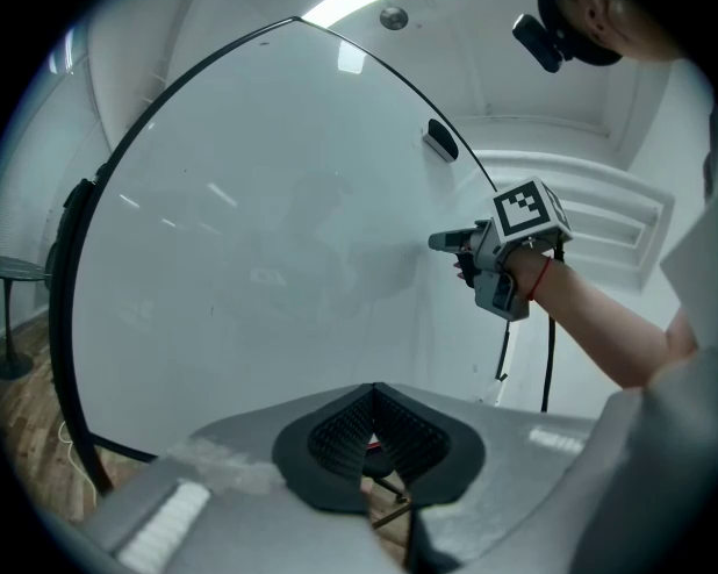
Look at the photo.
distance the black eraser at 440,138 to the board at 246,260: 48.8 cm
estimated depth of the board at 246,260: 17.9 cm
depth at the black eraser at 440,138: 32.9 cm
